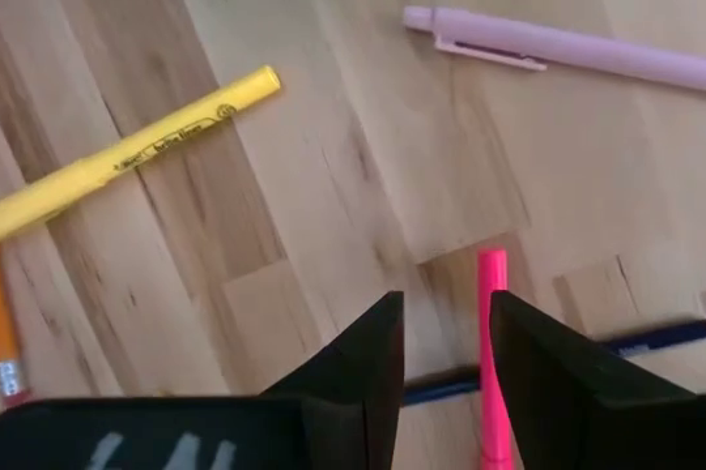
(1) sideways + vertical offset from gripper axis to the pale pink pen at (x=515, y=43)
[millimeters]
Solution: Right 25 millimeters and up 66 millimeters
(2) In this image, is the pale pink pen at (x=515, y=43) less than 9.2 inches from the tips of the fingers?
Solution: Yes
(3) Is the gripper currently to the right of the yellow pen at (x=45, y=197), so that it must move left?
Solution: Yes
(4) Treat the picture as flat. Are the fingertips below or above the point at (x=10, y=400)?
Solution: Above
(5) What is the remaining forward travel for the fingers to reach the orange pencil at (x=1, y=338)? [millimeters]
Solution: 46 millimeters
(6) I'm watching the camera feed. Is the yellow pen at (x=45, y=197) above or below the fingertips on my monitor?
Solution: Above
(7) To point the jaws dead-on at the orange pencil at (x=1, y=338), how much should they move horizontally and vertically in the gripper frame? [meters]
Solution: Left 0.17 meters and down 0.04 meters
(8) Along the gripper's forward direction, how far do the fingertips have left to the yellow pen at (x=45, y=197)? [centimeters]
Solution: 5 centimeters
